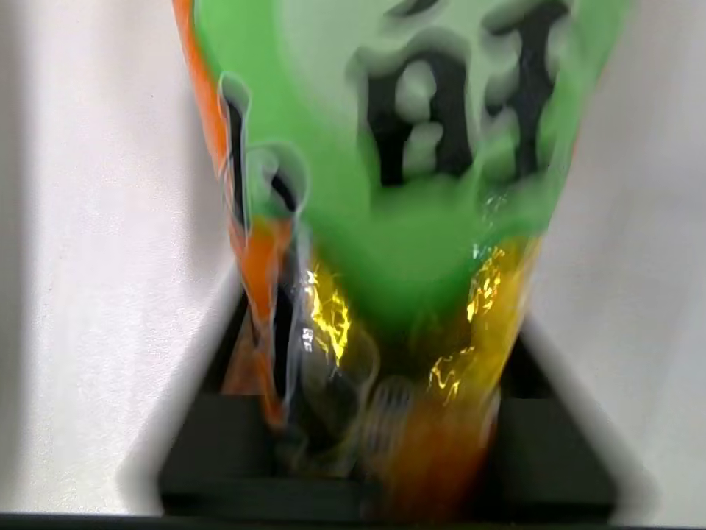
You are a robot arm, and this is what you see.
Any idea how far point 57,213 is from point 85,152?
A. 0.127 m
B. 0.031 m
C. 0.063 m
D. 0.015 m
B

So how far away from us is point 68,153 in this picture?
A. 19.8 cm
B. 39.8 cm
A

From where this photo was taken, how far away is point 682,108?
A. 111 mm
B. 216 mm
B

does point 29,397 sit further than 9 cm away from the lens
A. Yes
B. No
A

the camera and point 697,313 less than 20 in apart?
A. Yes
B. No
A

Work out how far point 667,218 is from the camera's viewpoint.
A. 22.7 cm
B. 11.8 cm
A

